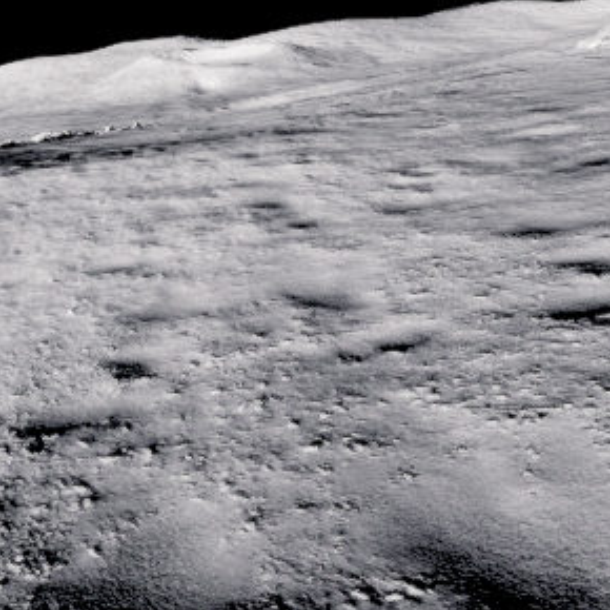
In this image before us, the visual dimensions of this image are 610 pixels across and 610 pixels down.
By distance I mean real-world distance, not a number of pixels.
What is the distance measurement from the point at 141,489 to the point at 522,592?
208cm

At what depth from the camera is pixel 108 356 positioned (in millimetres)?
6195

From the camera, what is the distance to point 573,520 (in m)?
3.31

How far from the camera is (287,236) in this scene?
29.5 ft

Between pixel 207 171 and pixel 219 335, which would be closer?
pixel 219 335

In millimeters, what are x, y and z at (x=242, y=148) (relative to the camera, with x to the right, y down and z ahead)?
(-1430, -3537, 14698)

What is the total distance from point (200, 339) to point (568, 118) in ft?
29.4

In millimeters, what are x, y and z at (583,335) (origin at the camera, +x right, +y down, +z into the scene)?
(1866, 164, 5089)

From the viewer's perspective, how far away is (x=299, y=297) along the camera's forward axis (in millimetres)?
6900

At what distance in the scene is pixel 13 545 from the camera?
3.63 m

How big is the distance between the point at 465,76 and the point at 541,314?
19712 millimetres

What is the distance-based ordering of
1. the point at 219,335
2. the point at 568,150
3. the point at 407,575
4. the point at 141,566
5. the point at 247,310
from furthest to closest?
the point at 568,150 → the point at 247,310 → the point at 219,335 → the point at 141,566 → the point at 407,575

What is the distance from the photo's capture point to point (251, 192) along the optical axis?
444 inches

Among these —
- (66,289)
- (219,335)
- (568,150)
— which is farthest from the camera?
(568,150)

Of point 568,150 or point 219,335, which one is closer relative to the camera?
point 219,335

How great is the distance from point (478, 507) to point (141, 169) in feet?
41.1

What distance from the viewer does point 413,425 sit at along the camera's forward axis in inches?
171

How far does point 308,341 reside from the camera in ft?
19.5

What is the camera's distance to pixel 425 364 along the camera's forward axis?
512 centimetres

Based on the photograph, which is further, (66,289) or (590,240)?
(66,289)

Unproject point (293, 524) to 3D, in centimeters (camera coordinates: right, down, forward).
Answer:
(-9, 106, 353)

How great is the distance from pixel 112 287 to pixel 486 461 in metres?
5.49

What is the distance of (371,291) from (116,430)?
2.94 m
